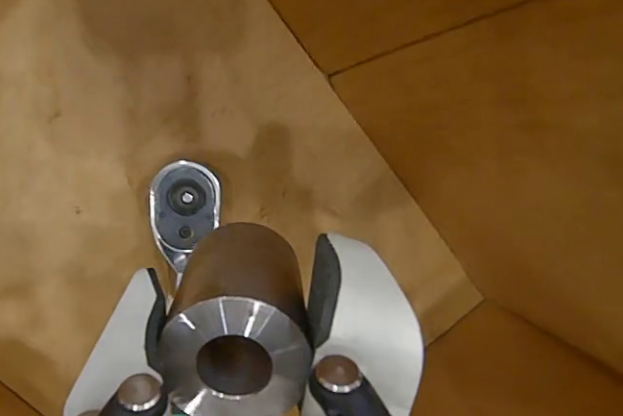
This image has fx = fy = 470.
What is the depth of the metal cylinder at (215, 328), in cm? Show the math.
True size ≈ 3.2 cm
Opposite edges: (161, 336), (306, 315)
Apparent size = sqrt((306 - 161)^2 + (336 - 315)^2) = 147 px
Depth = focal length * true size / apparent size = 470 * 3.2 / 147 = 10.2 cm
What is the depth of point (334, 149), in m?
0.22
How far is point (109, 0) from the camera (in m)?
0.20
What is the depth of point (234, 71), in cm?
20.8
